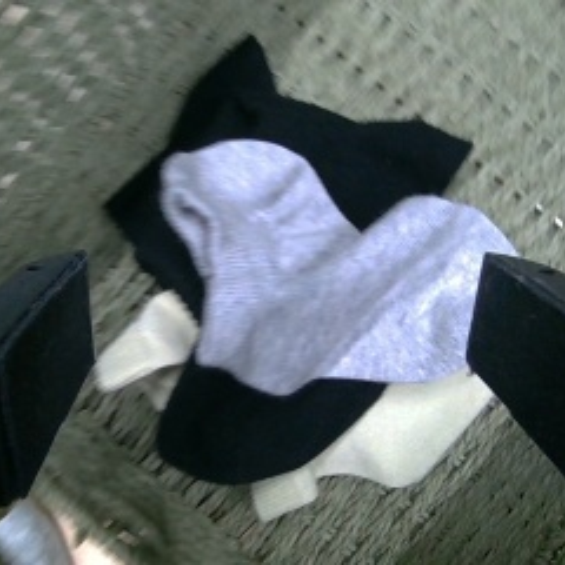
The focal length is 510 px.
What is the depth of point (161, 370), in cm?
17.3
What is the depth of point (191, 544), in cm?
17.6
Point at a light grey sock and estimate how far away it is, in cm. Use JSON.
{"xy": [340, 302], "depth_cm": 15.4}
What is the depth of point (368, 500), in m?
0.208
